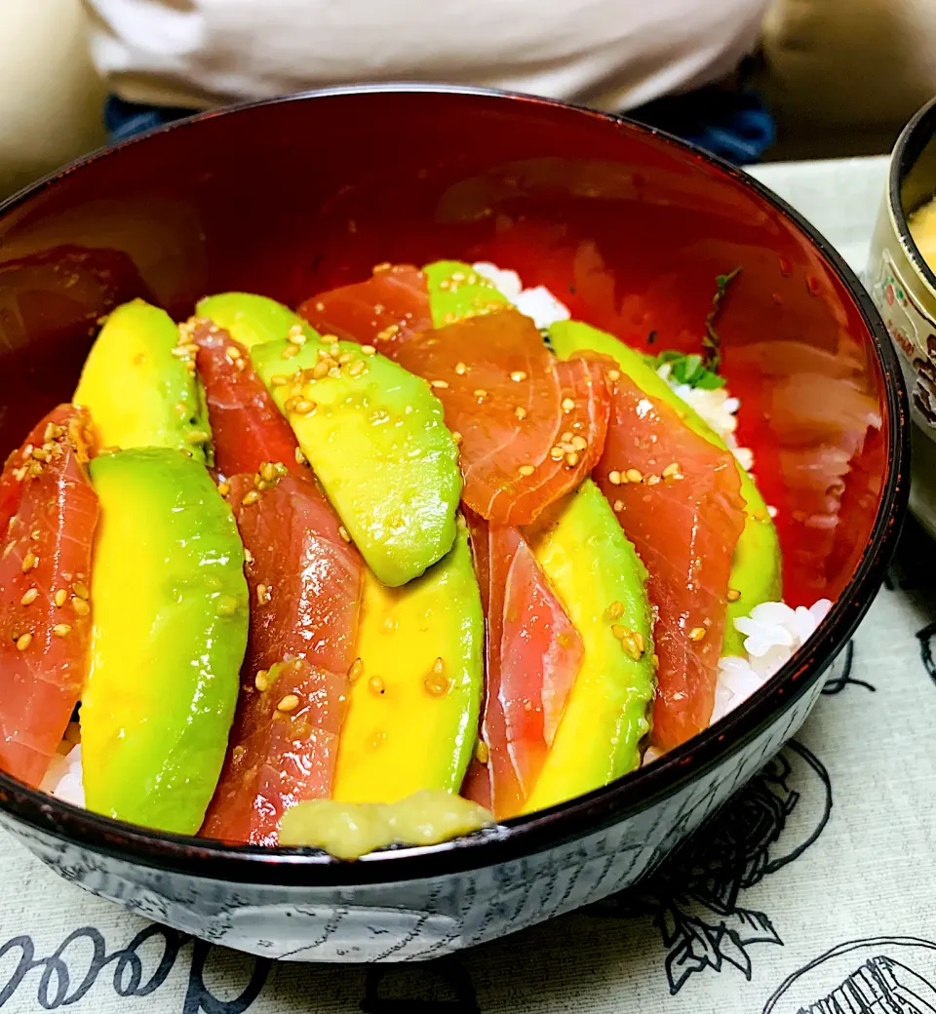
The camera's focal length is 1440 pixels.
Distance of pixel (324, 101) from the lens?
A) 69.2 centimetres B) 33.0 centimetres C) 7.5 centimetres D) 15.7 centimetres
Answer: B)
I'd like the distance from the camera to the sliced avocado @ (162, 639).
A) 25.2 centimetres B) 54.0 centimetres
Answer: A)
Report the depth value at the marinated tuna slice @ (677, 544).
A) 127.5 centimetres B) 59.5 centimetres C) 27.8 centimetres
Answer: C)
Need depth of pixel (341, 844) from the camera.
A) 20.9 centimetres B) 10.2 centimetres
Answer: A)
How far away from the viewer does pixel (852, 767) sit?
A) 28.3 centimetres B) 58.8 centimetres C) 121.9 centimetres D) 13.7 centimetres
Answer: A)
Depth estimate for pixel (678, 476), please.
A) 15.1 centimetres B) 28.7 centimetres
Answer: B)
